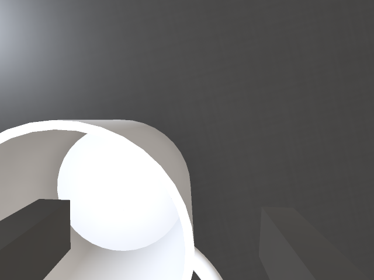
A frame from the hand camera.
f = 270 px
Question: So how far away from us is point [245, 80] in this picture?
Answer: approx. 17.3 centimetres

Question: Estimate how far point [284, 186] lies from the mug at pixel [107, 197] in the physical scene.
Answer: approx. 11.4 centimetres

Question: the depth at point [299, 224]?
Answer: approx. 9.7 centimetres

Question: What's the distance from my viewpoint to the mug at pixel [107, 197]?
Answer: approx. 17.4 centimetres

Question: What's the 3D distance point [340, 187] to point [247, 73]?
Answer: approx. 9.6 centimetres

